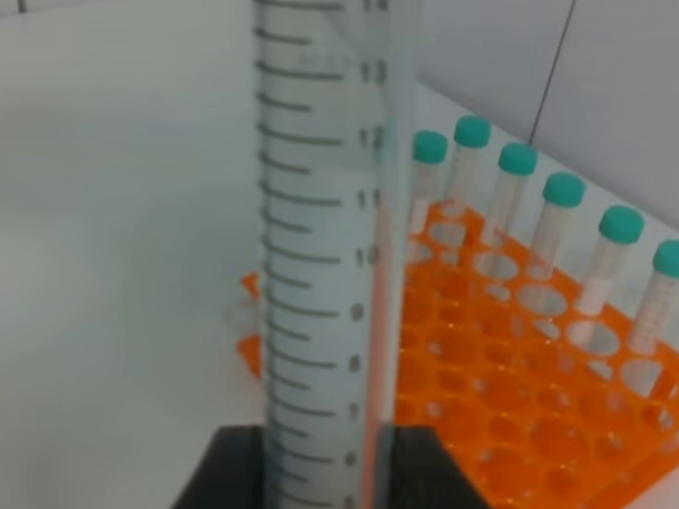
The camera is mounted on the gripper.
Pixel (298, 381) is at a depth of 10 centimetres.
The z-distance from the camera to pixel (6, 305) is 52 centimetres.
From the camera's viewpoint, the farther of pixel (296, 207) and pixel (422, 407) is pixel (422, 407).
Pixel (466, 201) lies at roughly 56 centimetres from the camera.
The estimated depth of pixel (651, 418) from the camera is 46 centimetres.
From where the picture was taken, pixel (116, 344) is about 51 centimetres away.
